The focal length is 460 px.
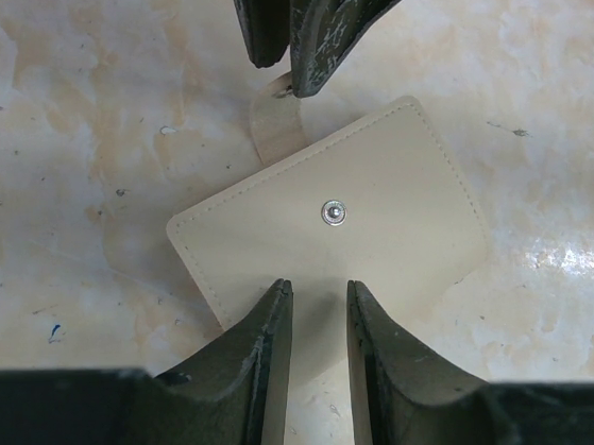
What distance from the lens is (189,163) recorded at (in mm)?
183

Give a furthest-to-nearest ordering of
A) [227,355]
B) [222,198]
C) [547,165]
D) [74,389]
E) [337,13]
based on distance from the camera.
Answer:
1. [547,165]
2. [222,198]
3. [337,13]
4. [227,355]
5. [74,389]

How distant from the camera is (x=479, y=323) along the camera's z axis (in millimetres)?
193

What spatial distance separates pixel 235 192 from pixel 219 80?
2.51 inches

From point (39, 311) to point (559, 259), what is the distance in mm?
218

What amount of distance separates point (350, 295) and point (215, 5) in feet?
0.473

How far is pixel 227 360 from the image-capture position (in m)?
0.084

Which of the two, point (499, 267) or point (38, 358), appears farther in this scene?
point (499, 267)

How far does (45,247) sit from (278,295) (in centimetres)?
9.3

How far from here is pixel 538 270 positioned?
0.205 meters

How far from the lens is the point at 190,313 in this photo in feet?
0.560

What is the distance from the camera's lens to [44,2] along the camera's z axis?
186mm

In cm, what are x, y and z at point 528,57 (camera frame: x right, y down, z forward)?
(12.0, -8.5, 23.2)

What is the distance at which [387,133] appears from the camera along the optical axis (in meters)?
0.172

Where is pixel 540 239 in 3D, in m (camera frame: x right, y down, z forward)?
(0.114, 0.008, 0.209)

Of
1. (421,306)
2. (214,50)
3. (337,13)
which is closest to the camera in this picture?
(337,13)

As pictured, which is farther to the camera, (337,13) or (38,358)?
(38,358)

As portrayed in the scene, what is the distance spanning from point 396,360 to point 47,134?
6.14 inches

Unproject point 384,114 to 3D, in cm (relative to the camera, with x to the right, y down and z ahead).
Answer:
(3.3, -4.1, 17.3)

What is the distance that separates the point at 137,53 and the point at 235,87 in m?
0.041

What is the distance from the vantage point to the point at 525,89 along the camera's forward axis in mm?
227

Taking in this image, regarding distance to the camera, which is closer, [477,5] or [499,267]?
[499,267]

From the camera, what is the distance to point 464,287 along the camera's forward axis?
0.642 feet
